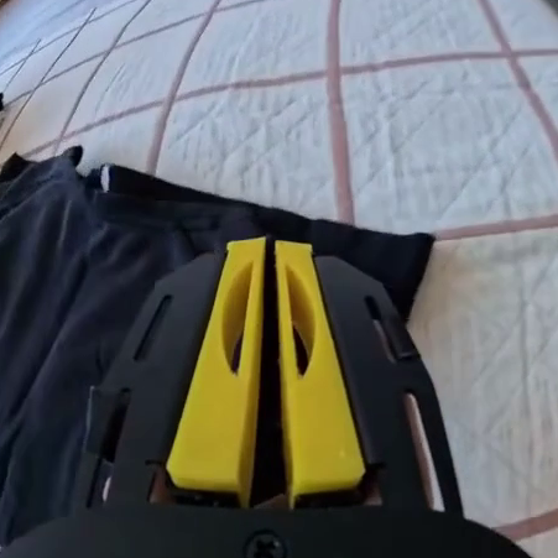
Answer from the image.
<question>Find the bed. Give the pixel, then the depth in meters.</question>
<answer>(422,131), 0.27 m</answer>
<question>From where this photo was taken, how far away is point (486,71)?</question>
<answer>0.27 m</answer>
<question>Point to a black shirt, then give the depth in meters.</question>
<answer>(37,304), 0.30 m</answer>
